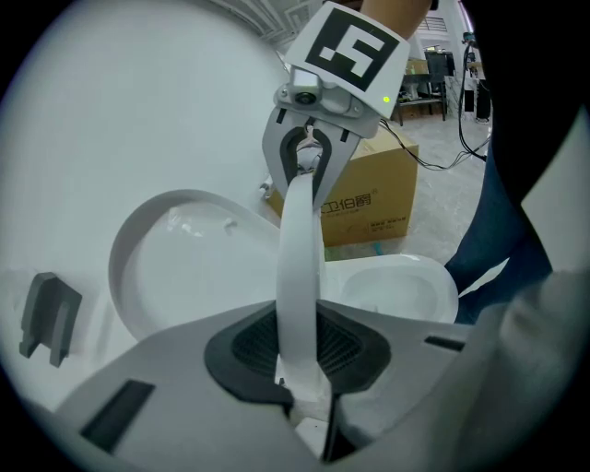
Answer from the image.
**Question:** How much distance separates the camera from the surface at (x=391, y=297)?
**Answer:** 55 cm

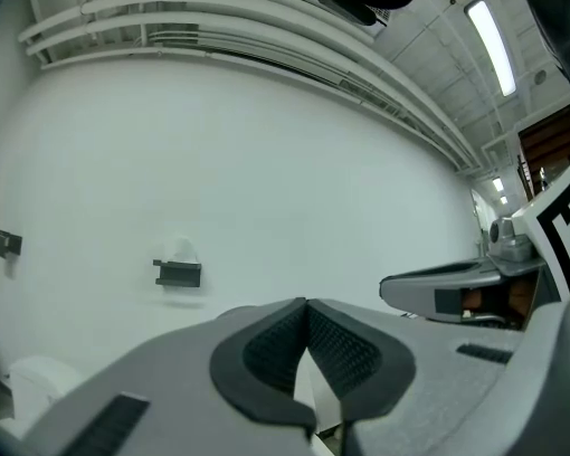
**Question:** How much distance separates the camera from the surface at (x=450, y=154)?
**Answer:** 184 cm

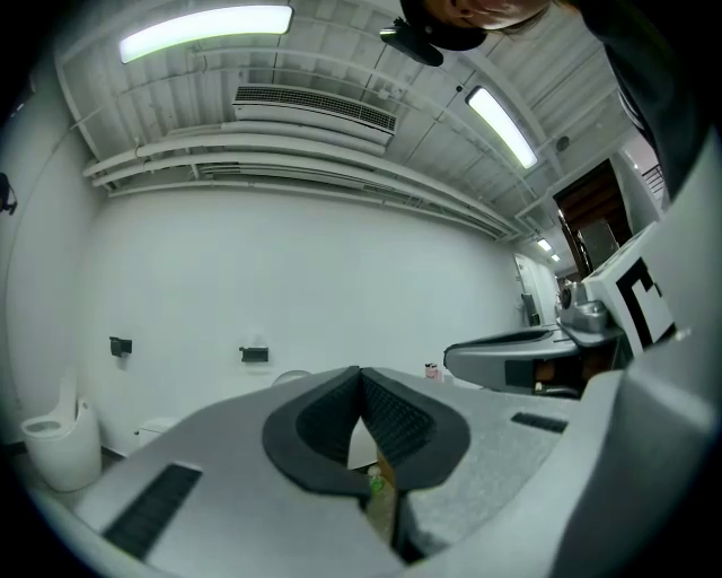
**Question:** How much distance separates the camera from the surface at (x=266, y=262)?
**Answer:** 124 cm

